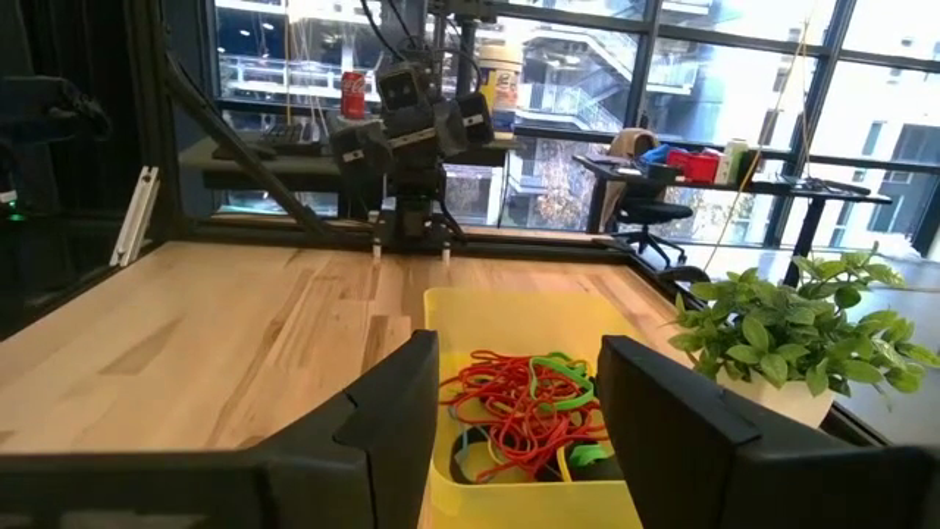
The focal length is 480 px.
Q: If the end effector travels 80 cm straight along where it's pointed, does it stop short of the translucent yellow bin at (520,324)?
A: No.
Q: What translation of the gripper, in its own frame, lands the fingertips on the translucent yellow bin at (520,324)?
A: 3.1 cm right; 16.9 cm down; 33.6 cm forward.
